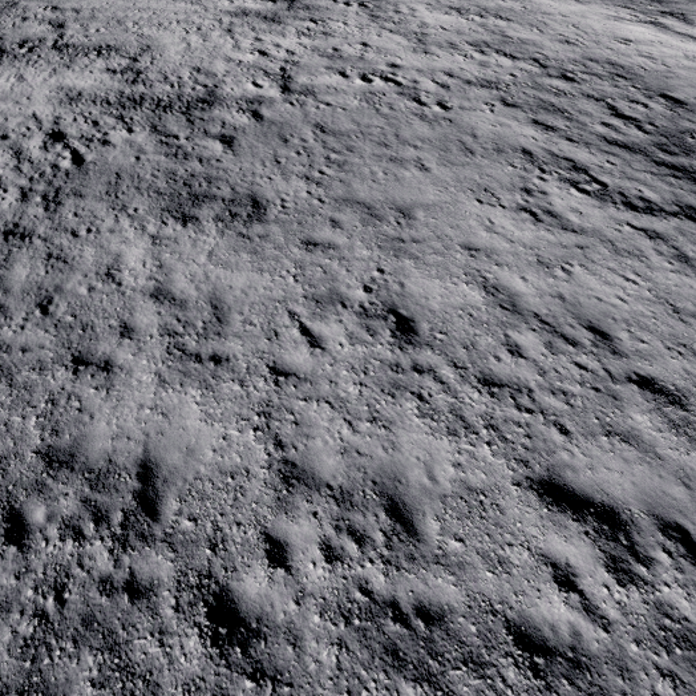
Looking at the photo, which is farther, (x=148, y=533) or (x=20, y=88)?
(x=20, y=88)

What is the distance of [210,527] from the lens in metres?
6.67

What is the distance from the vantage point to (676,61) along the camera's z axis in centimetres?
1795

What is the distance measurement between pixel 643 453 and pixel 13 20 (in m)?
35.5

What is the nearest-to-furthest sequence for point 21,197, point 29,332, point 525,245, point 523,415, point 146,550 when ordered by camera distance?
point 146,550
point 523,415
point 29,332
point 525,245
point 21,197

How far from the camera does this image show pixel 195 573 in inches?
247

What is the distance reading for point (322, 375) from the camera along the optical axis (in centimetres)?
842

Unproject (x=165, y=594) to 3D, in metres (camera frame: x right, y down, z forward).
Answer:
(-2.58, 3.47, 6.12)

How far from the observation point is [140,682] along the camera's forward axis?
17.9ft

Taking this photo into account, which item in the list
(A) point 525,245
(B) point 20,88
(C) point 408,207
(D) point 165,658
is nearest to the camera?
(D) point 165,658

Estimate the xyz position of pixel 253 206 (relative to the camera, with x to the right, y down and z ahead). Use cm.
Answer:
(-272, -407, 1213)

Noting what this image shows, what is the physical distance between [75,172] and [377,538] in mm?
14393

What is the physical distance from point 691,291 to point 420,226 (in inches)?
254

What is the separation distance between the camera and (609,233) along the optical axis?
10946 millimetres

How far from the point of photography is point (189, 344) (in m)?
9.02

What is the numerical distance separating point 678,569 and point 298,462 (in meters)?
5.80

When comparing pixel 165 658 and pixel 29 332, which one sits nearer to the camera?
pixel 165 658

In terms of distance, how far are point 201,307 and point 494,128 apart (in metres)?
11.9

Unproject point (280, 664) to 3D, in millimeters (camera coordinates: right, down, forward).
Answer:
(-852, 4034, 5533)

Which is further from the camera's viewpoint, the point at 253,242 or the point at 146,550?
the point at 253,242

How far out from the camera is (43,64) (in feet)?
64.2

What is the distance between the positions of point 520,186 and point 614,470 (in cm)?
871

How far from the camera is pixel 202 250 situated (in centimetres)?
1099
